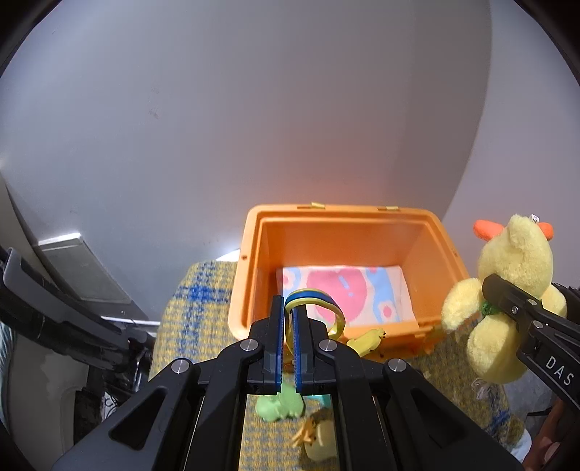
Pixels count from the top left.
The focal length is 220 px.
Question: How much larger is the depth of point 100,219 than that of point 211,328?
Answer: 6 centimeters.

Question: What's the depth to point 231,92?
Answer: 27 centimeters.

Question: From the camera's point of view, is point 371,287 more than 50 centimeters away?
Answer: No.

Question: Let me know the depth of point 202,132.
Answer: 31 centimeters.

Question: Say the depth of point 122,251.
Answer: 49 centimeters.

